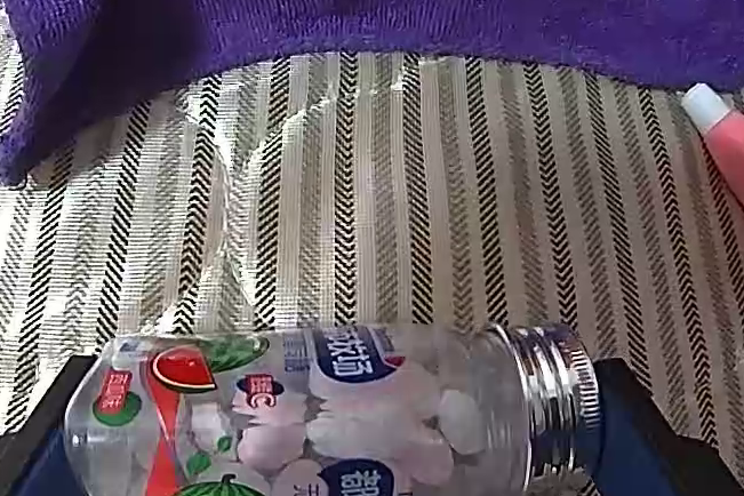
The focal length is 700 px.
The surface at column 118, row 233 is 0 cm above the bed.
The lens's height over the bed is 13 cm.
